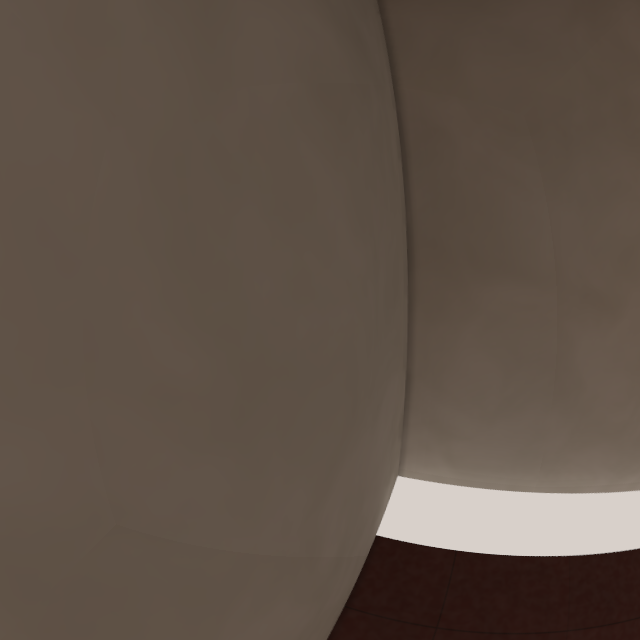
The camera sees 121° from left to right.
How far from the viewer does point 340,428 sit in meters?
0.540

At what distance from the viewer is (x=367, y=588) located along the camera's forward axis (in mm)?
914

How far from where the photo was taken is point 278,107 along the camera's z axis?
0.280 m

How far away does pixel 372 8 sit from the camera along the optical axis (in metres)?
0.603

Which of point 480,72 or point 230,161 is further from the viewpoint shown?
point 480,72

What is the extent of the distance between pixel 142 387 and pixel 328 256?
319mm

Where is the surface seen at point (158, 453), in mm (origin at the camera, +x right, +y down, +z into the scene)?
(-120, 99, 187)

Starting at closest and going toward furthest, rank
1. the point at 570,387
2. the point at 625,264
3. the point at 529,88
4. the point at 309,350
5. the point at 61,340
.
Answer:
the point at 61,340 < the point at 309,350 < the point at 529,88 < the point at 625,264 < the point at 570,387

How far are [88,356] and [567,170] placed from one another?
1.208 m

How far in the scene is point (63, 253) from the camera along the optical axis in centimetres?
12.0

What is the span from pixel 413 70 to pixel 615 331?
121.4 cm

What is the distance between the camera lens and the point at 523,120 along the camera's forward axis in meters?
0.677

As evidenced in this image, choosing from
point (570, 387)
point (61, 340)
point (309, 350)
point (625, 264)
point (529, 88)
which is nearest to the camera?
point (61, 340)

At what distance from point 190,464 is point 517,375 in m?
1.210

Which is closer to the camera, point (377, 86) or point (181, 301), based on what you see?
point (181, 301)

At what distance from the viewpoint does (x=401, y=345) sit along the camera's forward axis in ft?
3.482

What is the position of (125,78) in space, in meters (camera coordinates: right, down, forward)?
(-0.128, -0.159, 0.124)

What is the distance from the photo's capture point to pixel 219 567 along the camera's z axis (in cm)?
23.9

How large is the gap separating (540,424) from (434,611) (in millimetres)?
926

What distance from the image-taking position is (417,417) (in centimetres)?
129.9

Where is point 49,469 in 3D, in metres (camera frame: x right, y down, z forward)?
(-0.156, 0.086, 0.109)

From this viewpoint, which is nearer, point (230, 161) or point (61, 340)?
point (61, 340)

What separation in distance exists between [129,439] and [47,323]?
95 mm
